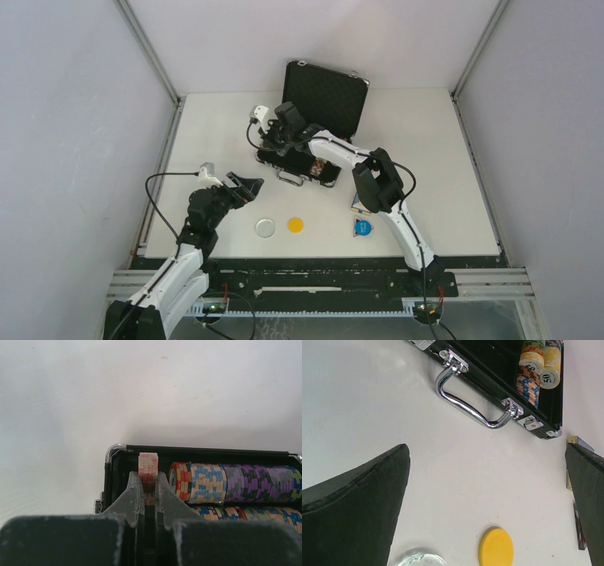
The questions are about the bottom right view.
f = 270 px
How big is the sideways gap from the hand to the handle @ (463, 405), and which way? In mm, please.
left: 30mm

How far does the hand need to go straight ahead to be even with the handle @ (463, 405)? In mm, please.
122mm

